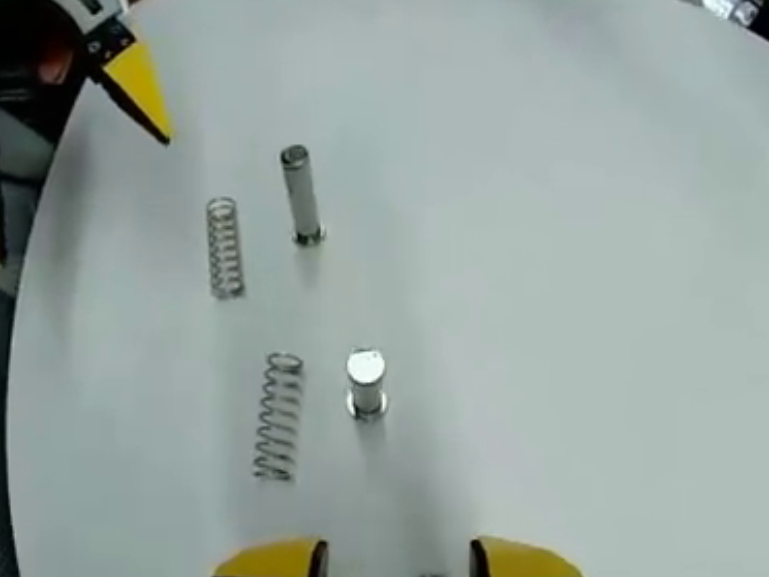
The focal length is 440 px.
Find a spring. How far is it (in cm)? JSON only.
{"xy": [280, 391], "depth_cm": 18.5}
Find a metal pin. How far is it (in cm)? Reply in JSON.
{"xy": [294, 158], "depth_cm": 15.6}
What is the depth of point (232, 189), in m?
0.219
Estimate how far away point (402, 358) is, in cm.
19.2
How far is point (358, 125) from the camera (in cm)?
23.9
